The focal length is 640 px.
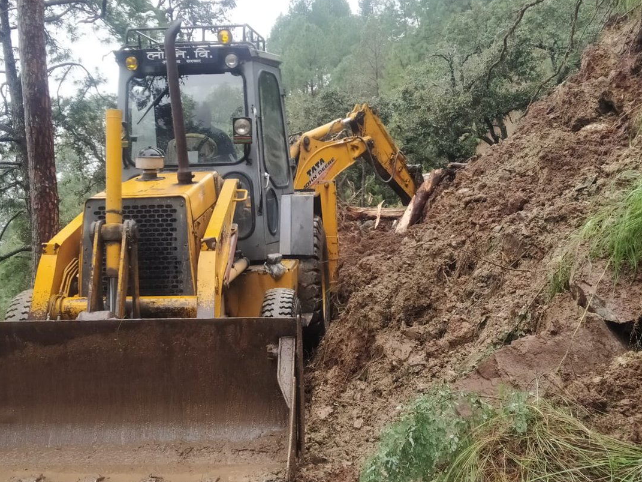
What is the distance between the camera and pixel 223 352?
3897 mm

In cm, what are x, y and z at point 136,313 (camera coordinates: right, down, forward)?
(-123, 48, 425)

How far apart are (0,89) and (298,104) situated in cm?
1581

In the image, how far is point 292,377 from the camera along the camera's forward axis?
360 cm

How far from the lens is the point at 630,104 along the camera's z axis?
5.40 meters

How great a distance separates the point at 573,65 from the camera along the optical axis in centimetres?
1138

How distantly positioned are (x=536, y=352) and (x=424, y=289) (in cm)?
183

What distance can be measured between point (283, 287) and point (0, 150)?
9.21 meters

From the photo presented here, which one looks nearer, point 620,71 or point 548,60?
point 620,71

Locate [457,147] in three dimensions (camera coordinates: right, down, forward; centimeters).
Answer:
(321, -219, 1518)

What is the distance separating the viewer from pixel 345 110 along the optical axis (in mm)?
21331

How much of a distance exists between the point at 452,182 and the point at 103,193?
4.88 m

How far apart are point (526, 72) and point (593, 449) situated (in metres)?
13.1

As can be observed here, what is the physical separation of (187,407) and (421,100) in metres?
12.8

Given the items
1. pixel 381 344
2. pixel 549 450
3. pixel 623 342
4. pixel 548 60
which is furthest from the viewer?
pixel 548 60

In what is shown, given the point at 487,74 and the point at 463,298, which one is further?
the point at 487,74

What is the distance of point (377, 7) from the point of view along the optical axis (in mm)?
60973

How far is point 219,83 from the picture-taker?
5.85 m

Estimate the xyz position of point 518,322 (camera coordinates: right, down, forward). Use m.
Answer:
(1.19, 0.49, 3.87)

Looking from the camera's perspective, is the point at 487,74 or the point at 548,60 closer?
the point at 487,74

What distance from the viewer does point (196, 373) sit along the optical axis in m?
3.90

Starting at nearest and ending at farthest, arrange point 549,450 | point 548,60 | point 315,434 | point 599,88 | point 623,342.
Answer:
1. point 549,450
2. point 623,342
3. point 315,434
4. point 599,88
5. point 548,60

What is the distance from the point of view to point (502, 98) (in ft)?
47.4
